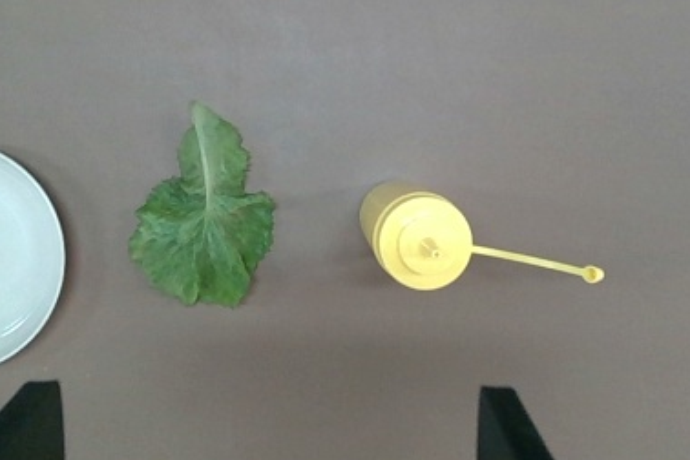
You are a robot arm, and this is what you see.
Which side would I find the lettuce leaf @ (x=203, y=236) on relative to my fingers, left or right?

The answer is left.

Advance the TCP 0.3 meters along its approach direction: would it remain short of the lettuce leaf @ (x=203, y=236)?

Yes.

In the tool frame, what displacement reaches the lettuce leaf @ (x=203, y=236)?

It's 0.087 meters left, 0.066 meters down and 0.433 meters forward.

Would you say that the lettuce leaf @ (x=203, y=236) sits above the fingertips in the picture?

Yes.

